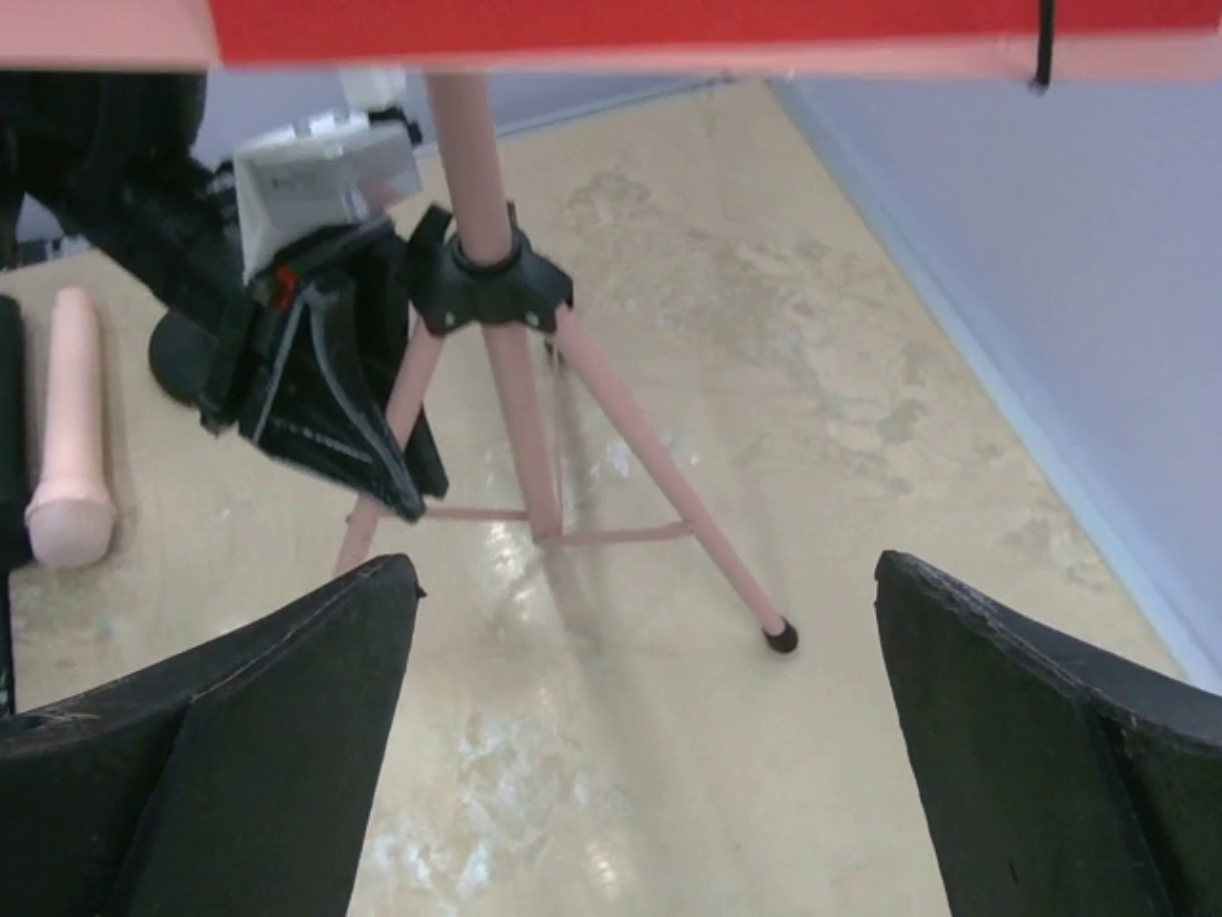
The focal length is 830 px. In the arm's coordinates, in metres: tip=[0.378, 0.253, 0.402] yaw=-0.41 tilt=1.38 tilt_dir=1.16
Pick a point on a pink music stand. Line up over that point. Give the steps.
Pink music stand: pixel (180, 39)
Going straight down, the gripper lands at: (619, 877)
Error right in the image: about -0.104 m
Error up in the image: about 0.122 m
Image right, in the arm's axes = (cos(yaw), sin(yaw)) = (cos(-0.41), sin(-0.41)) = (0.917, -0.399)
Image up, in the arm's axes = (-sin(yaw), cos(yaw)) = (0.399, 0.917)
Move = error right * image right + error up * image up = -0.104 * (0.917, -0.399) + 0.122 * (0.399, 0.917) = (-0.047, 0.153) m
Goal = tip + move = (0.378, 0.253) + (-0.047, 0.153) = (0.331, 0.406) m
Distance to move = sqrt((-0.047)^2 + 0.153^2) = 0.160 m
Lined up before moving (within 0.02 m)? 0.160 >= 0.02, so no
